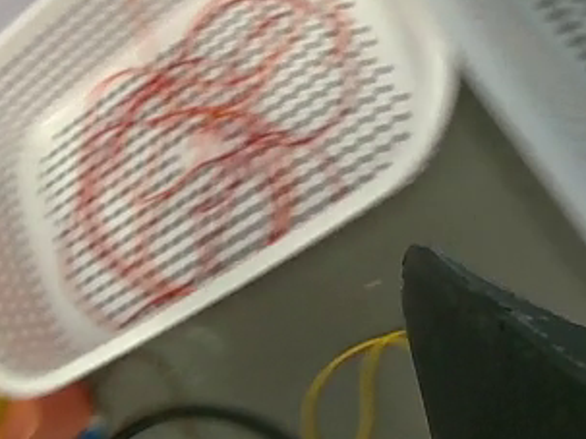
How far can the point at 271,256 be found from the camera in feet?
1.275

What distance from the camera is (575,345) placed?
0.333ft

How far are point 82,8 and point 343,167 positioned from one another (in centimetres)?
21.0

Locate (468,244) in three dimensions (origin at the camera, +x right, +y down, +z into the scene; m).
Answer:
(0.096, 0.013, 0.437)

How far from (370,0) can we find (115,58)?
0.640ft

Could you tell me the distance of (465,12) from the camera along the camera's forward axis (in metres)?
0.349

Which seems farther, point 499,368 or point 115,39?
point 115,39

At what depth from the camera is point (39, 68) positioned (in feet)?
1.740

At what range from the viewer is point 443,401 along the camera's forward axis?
0.132 metres

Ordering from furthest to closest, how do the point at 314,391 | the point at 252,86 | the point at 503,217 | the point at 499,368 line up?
1. the point at 252,86
2. the point at 314,391
3. the point at 503,217
4. the point at 499,368

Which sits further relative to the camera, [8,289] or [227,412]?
[8,289]

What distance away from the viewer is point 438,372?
5.25 inches

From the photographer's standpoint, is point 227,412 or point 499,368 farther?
point 227,412

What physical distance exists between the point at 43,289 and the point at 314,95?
241mm

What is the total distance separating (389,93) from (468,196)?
0.078 metres

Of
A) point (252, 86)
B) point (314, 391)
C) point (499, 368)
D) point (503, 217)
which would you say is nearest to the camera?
point (499, 368)

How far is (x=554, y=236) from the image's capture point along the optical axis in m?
0.420

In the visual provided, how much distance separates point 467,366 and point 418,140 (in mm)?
257

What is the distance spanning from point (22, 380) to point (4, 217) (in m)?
0.152

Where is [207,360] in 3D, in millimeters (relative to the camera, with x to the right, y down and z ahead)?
(-56, 91, 495)

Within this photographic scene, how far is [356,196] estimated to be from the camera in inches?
14.74

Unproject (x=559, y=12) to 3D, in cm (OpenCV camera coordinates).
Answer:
(14.7, -11.5, 43.1)

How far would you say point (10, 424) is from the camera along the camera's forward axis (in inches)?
21.54
